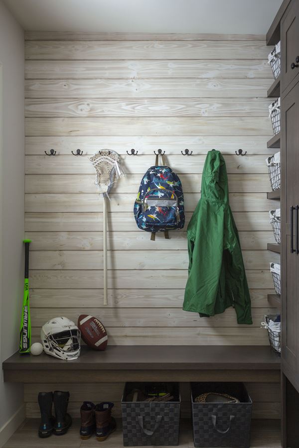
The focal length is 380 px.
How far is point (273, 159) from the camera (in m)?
2.412
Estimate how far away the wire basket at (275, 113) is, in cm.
243.2
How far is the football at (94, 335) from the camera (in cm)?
246.7
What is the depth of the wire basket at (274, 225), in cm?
241.4
